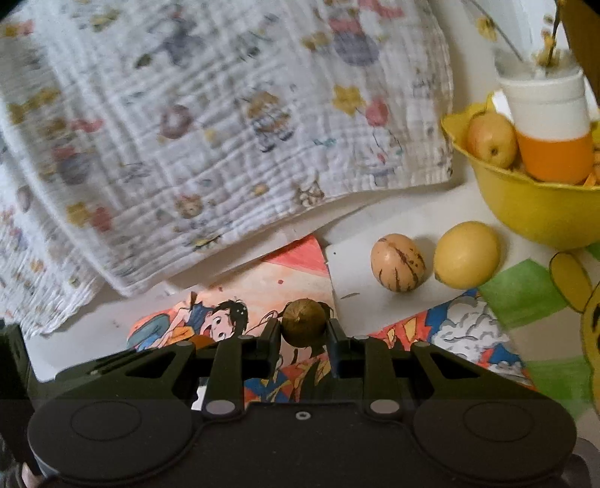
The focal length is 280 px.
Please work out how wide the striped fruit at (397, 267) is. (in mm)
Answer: 47
